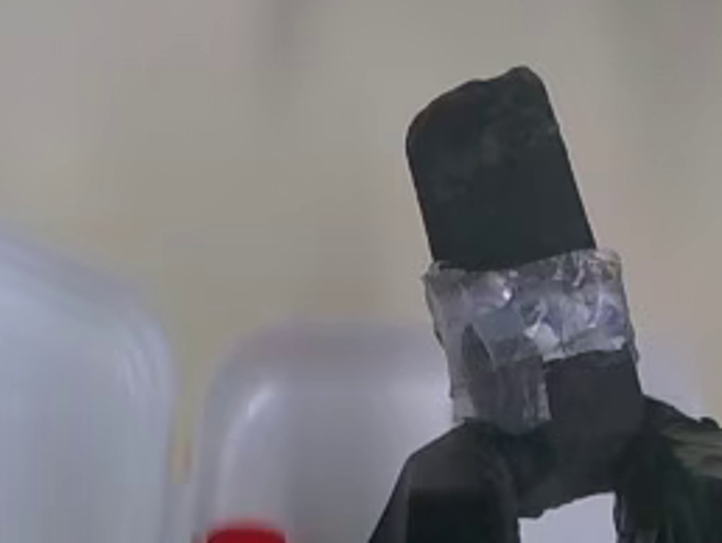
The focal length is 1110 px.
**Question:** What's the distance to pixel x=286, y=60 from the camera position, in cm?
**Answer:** 25.7

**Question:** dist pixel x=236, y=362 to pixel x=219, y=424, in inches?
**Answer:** 0.6

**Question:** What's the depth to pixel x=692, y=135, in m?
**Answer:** 0.237

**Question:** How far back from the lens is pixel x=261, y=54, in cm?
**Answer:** 25.9

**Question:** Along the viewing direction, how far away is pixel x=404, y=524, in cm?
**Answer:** 8.0

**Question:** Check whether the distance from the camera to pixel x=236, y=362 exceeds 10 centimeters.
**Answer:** yes

